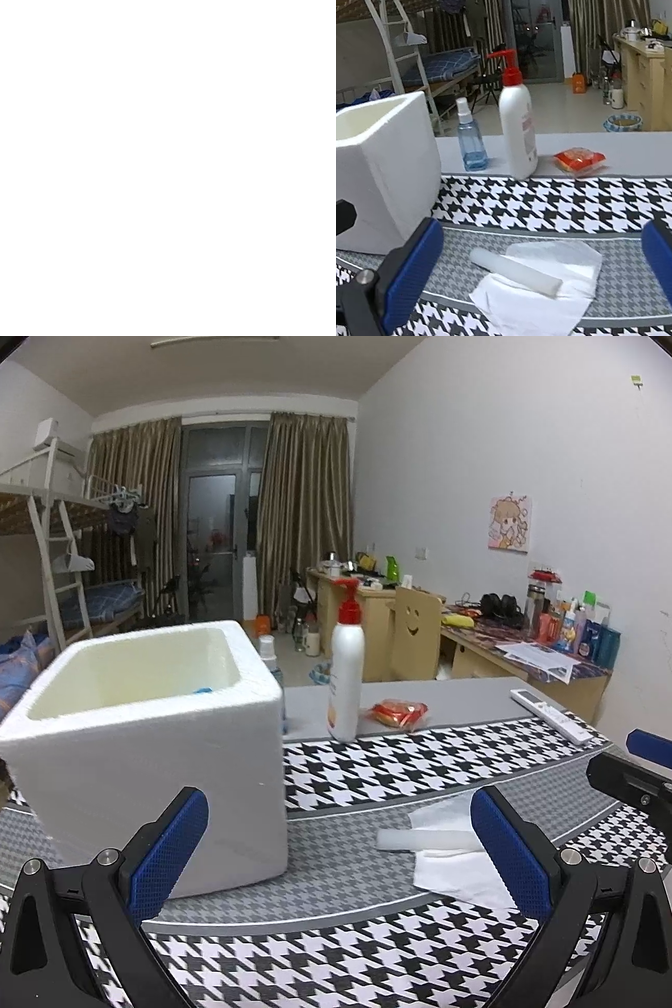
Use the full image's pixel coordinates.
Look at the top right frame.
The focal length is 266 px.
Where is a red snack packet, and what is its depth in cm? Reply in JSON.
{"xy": [578, 160], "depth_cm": 41.1}
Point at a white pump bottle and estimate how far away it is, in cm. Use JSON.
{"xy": [518, 130], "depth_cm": 38.2}
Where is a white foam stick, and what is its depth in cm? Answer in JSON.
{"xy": [516, 271], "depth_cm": 24.9}
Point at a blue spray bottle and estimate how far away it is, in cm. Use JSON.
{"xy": [470, 136], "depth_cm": 43.6}
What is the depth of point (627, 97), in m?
2.62
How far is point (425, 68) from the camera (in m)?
3.17
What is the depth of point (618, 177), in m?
0.40
